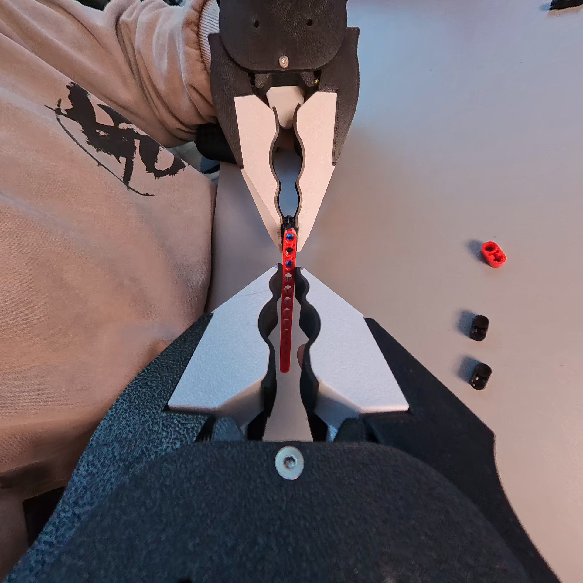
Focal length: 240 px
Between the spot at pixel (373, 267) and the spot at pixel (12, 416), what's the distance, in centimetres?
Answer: approximately 29.7 cm
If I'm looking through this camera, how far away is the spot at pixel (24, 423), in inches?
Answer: approximately 7.5 in
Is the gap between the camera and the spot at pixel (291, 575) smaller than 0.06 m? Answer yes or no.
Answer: yes
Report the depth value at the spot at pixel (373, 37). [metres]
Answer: approximately 0.230 m
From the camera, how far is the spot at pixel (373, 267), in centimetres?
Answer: approximately 19.2 cm
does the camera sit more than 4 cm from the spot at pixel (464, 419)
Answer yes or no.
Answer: yes
